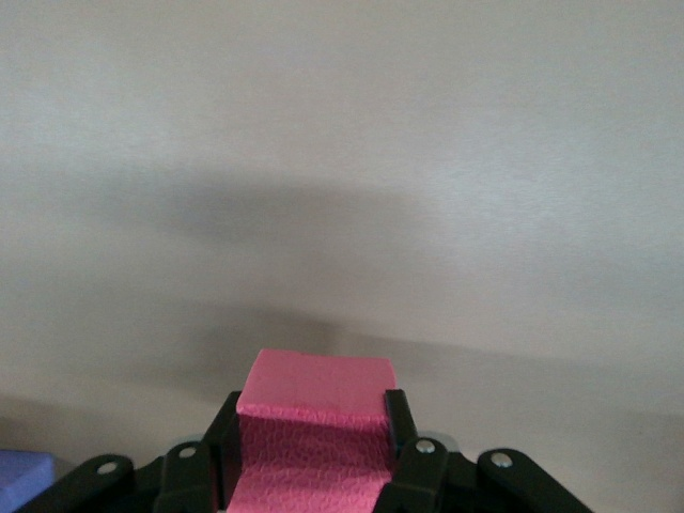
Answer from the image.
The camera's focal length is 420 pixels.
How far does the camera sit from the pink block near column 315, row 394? The pink block near column 315, row 394 is at a depth of 14.2 centimeters.
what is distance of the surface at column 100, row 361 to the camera From the viewpoint of this photo, the surface at column 100, row 361 is 26.9 centimeters away.
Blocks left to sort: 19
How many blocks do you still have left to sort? 19 blocks
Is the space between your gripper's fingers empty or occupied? Occupied by a pink block
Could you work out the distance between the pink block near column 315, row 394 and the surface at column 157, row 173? Between the pink block near column 315, row 394 and the surface at column 157, row 173, the distance is 17.7 centimeters.
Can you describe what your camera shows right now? A pink block with a textured front sits between the two black fingers of my gripper at the bottom of the view. Behind it is a plain, pale grey-beige surface with soft shadows. Part of a blue-purple object shows in the lower left corner.
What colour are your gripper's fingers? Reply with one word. Black
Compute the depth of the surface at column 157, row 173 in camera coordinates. The camera is separated from the surface at column 157, row 173 by 24.8 centimeters.
